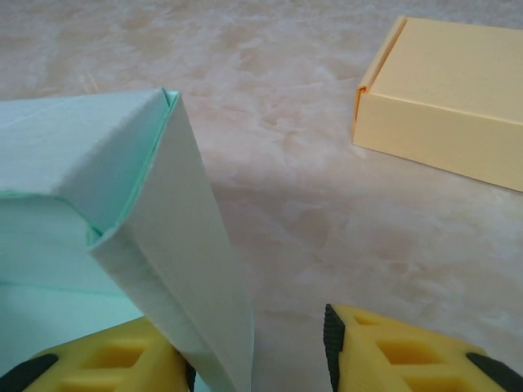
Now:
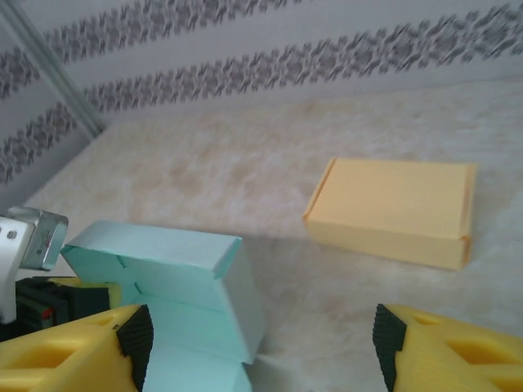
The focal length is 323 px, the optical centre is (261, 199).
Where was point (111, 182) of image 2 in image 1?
[27, 26]
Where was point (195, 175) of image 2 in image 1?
[163, 31]
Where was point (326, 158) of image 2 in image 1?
[371, 33]
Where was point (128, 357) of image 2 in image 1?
on the gripper
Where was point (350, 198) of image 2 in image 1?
[444, 73]
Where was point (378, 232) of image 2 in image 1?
[506, 130]
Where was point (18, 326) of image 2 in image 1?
out of view
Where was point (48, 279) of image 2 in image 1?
out of view
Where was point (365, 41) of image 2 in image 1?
out of view
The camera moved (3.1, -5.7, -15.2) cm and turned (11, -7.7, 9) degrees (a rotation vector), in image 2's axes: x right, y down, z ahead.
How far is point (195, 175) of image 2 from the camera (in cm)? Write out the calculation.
Match in image 1: (163, 31)
Lens distortion: small
With the camera's turn undone = (163, 31) rotated by (-11, 7.7, -9) degrees = (196, 119)
Shift in y = 119 − 175 = -56 px
Pixels from centre = 119 − 199 = -80 px
Depth = (focal length × move down − pixels from centre × move ahead) ÷ shift = (323 × (-5.7) − (-80) × (-15.2)) ÷ (-56) = (-1841.1 − 1216) ÷ (-56) = -3057.1 ÷ (-56) = 54.6 cm
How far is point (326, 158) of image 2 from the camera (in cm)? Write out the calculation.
Match in image 1: (371, 33)
Lens distortion: small
With the camera's turn undone = (371, 33) rotated by (-11, 7.7, -9) degrees = (388, 82)
Shift in y = 82 − 158 = -76 px
Pixels from centre = 82 − 199 = -117 px
Depth = (focal length × move down − pixels from centre × move ahead) ÷ shift = (323 × (-5.7) − (-117) × (-15.2)) ÷ (-76) = (-1841.1 − 1778.4) ÷ (-76) = -3619.5 ÷ (-76) = 47.6 cm
